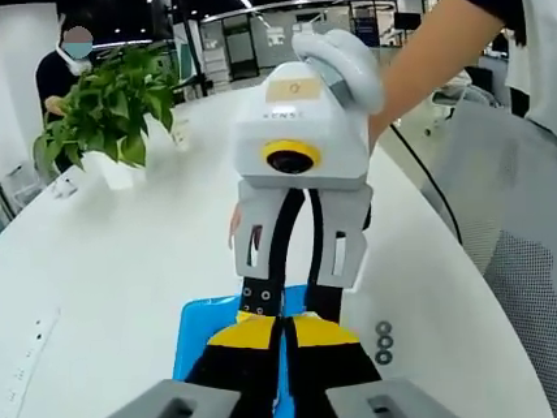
Q1. Estimate depth: the potted plant at pixel x=108, y=113. I need it in millimetres. Format: JSON
A1. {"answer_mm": 462}

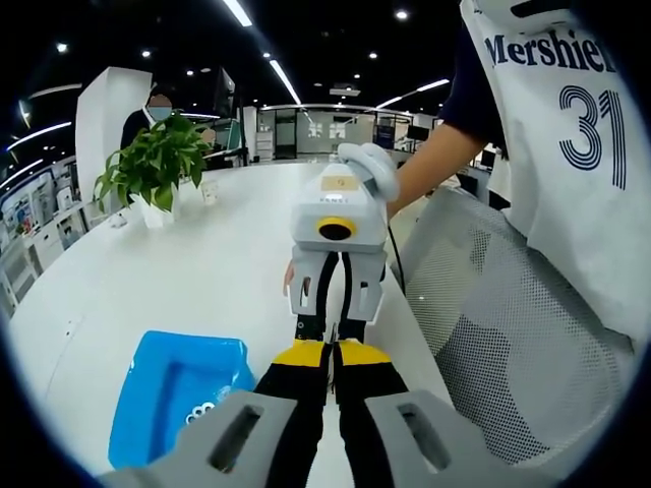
Q2. Estimate depth: the leafy plant at pixel x=152, y=164. I need it in millimetres. Format: JSON
A2. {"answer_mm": 352}

